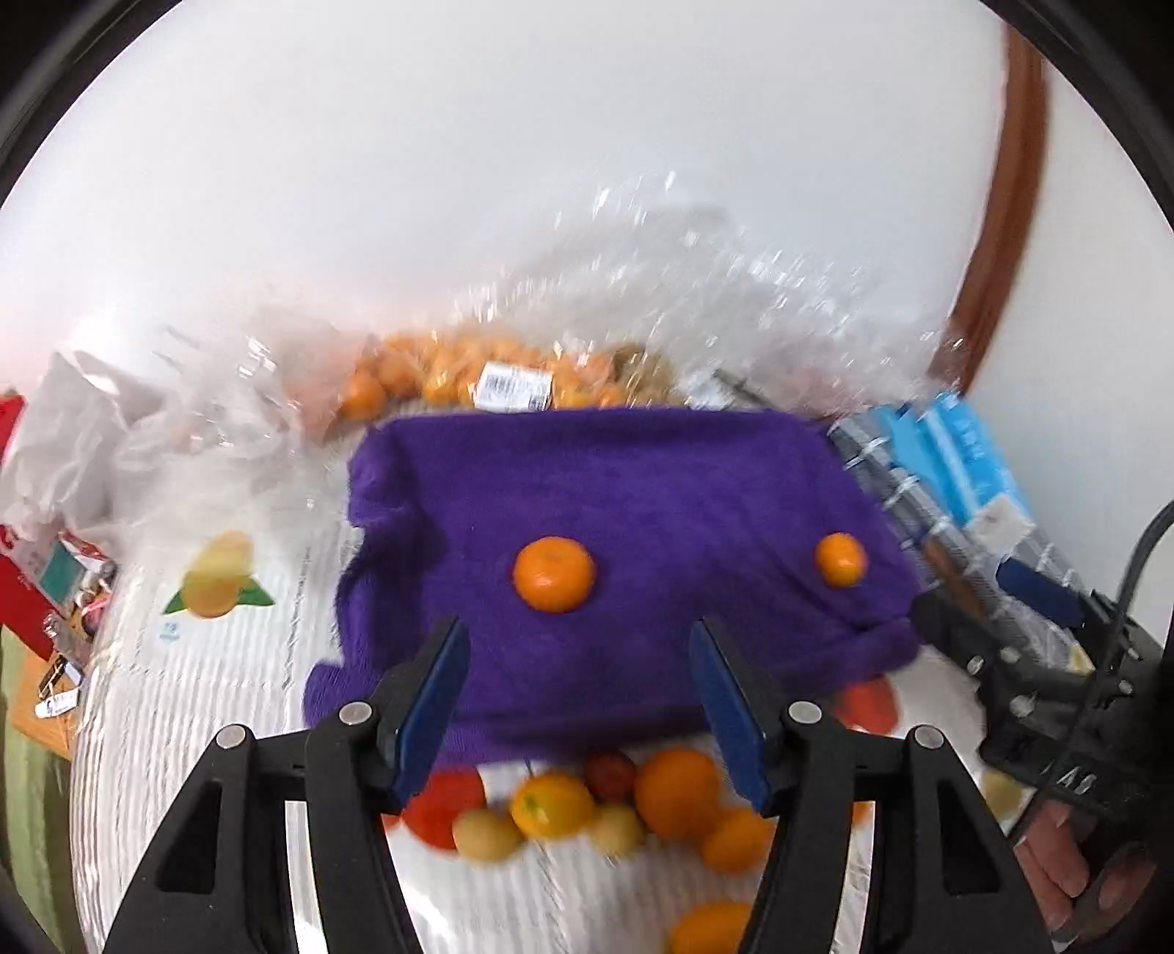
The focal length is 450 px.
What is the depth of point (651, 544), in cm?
27.7
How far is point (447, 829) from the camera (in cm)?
15.5
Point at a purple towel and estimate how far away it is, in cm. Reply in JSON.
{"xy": [698, 514], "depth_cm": 29.9}
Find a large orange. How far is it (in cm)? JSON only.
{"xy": [679, 783], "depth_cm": 15.4}
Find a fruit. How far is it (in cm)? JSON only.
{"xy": [556, 568], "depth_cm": 22.3}
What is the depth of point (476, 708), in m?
0.195
